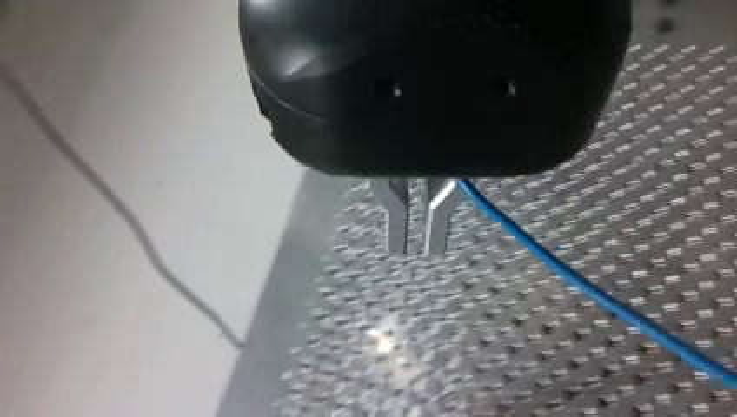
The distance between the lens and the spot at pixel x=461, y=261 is 40.6 cm.
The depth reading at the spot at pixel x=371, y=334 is 40.3 cm.
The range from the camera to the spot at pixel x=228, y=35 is 62.2 cm.
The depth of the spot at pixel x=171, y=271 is 49.1 cm.
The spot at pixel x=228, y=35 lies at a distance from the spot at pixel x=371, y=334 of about 41.2 cm.
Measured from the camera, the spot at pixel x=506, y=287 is 38.7 cm away.
